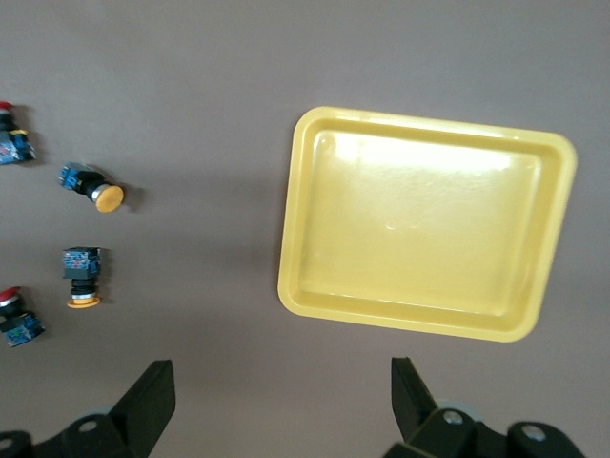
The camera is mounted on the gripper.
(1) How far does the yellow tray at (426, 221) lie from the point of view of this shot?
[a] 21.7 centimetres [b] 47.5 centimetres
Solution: [b]
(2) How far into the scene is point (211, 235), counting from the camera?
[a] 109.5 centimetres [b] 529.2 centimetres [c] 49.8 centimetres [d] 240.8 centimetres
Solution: [c]
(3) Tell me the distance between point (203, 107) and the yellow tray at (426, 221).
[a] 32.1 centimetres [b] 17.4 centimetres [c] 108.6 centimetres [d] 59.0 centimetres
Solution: [a]
